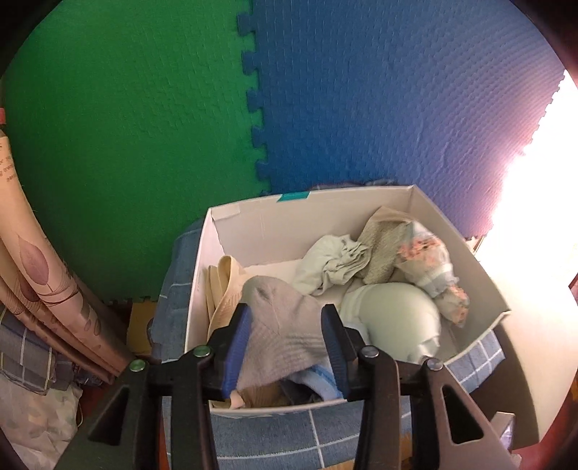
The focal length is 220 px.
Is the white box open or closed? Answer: Open at the top
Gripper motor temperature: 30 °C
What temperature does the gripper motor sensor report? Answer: The gripper motor sensor reports 30 °C.
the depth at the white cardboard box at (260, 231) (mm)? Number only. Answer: 289
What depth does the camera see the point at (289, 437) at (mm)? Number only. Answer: 163
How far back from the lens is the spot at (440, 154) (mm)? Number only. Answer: 424
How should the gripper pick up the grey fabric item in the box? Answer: Pinch a fold and lift gently
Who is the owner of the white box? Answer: The photo does not show who owns the white box.
